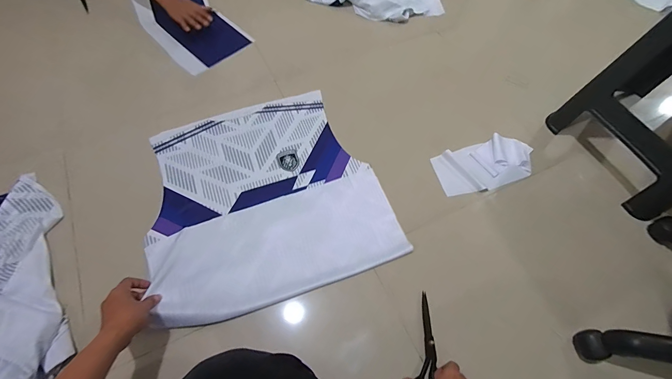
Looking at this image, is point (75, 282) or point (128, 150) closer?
point (75, 282)

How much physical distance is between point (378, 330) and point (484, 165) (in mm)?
511

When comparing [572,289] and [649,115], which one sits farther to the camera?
[649,115]

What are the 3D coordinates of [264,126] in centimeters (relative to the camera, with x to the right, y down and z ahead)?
(-20.2, -17.7, 93.4)

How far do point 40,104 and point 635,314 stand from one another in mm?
1870

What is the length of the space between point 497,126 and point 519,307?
0.492m

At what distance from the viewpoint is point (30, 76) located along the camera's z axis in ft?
3.754

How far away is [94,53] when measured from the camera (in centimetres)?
121.8

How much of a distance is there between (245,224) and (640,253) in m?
0.948

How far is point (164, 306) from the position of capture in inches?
26.04

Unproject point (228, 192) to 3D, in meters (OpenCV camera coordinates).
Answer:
(-0.270, 0.008, 0.829)

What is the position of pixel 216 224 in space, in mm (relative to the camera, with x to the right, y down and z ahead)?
(-285, 85, 790)

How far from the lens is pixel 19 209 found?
77.1cm

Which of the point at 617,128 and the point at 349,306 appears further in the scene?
the point at 617,128

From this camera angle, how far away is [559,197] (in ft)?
2.789

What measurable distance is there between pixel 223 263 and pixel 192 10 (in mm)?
810

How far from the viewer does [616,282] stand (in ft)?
2.509

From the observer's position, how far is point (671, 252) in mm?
791

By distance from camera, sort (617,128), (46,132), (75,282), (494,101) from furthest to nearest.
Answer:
(46,132)
(494,101)
(617,128)
(75,282)

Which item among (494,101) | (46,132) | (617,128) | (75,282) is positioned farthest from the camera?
(46,132)

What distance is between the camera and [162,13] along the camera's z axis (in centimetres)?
116.2

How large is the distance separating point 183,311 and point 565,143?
1.064 m

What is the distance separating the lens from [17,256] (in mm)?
713
